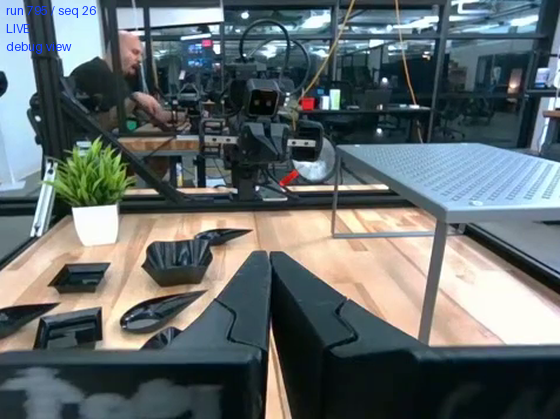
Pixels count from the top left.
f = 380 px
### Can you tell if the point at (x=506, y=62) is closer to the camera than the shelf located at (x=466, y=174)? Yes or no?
no

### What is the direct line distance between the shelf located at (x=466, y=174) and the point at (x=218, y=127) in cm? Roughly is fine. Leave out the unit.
32

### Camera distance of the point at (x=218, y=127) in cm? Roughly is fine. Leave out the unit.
55

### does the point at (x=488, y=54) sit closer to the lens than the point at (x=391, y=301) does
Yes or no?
no

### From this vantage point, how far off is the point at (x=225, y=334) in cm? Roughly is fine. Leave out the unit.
6

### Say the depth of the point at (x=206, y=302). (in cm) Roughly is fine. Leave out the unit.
45

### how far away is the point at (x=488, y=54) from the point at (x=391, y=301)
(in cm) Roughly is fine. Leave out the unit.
476

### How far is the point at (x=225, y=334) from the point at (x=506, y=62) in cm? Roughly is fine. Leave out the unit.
512

